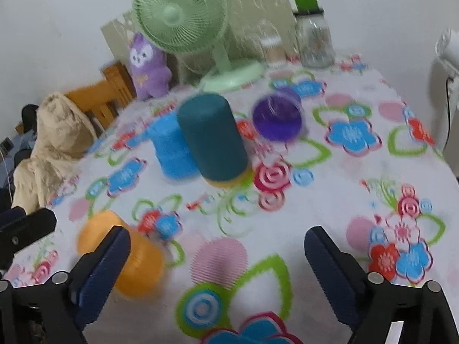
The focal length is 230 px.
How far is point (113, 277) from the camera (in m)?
0.087
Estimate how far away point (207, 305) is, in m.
0.187
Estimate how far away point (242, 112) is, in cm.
43.0
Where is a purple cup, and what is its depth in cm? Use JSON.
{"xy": [277, 119], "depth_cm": 35.6}
